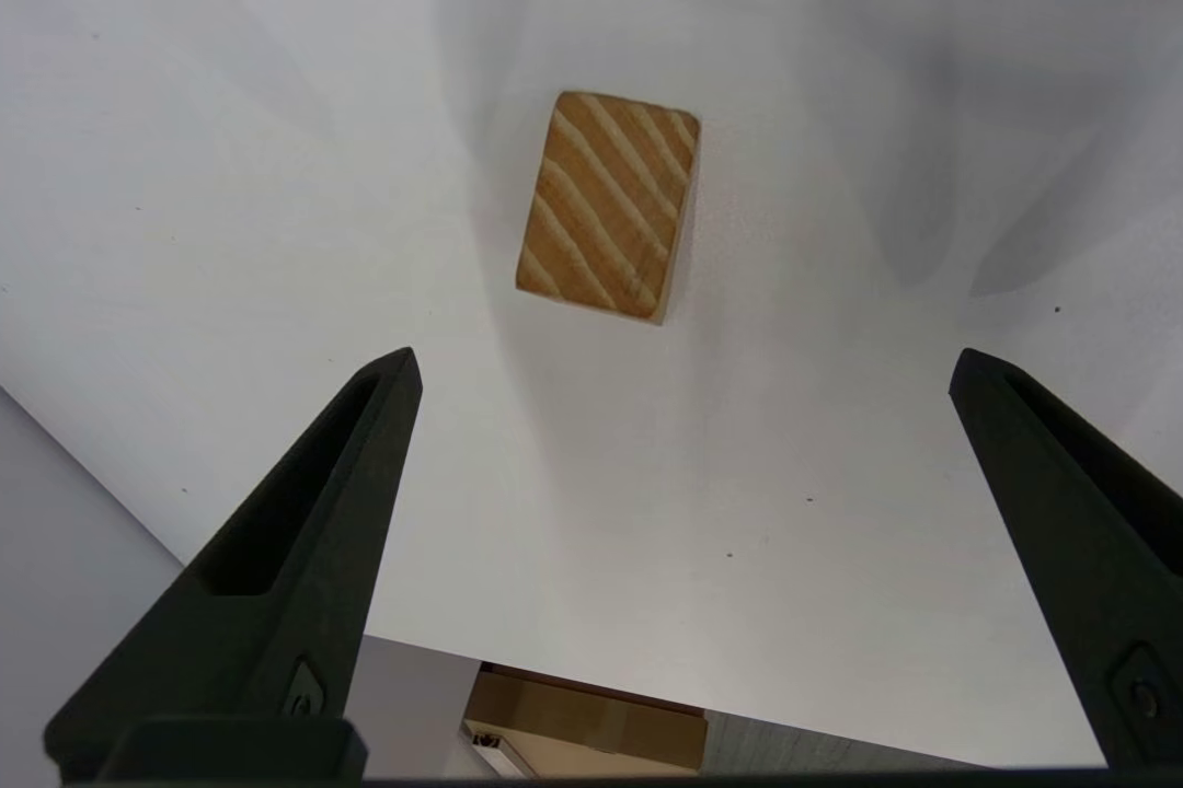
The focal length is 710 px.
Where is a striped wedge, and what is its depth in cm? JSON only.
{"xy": [610, 206], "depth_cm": 12.0}
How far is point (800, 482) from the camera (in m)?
0.188
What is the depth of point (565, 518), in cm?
22.8
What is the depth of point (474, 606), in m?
0.296
